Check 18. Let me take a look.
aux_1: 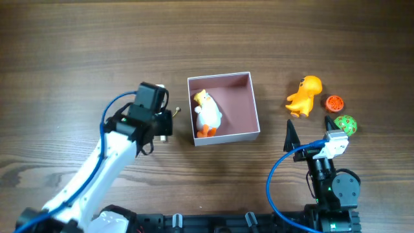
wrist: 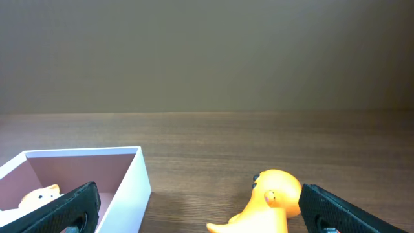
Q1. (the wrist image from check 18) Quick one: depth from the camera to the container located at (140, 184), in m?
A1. The camera is 0.301 m from the container located at (140, 184).

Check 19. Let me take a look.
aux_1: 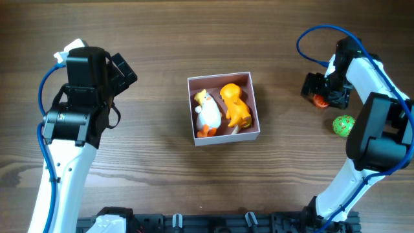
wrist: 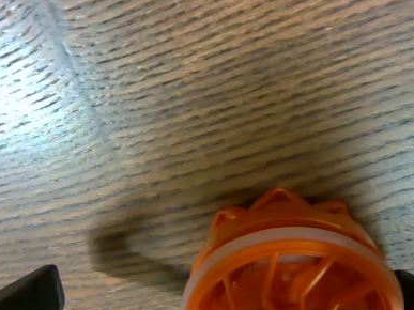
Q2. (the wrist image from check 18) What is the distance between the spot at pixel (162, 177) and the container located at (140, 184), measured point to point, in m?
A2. Somewhere around 0.088 m.

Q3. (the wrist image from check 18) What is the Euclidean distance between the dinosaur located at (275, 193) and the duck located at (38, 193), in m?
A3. Around 0.333 m.

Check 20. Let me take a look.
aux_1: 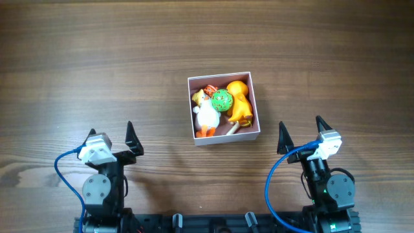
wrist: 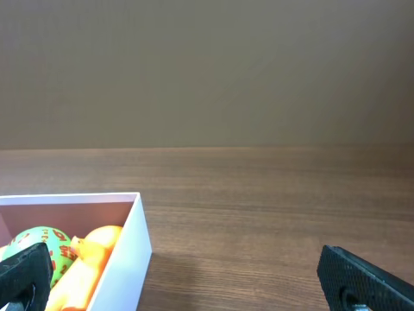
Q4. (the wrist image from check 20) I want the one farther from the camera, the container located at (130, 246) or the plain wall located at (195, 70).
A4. The plain wall is farther.

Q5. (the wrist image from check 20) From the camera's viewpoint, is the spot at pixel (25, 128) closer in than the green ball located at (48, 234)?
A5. no

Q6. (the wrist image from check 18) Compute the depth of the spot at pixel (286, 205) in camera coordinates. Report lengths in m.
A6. 0.260 m or so.

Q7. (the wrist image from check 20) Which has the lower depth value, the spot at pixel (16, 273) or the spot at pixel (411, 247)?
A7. The spot at pixel (16, 273), by the look of it.

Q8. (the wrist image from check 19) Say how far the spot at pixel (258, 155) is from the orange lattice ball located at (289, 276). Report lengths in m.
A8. Somewhere around 0.030 m.

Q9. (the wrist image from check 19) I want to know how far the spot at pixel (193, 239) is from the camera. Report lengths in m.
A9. Close to 0.101 m.

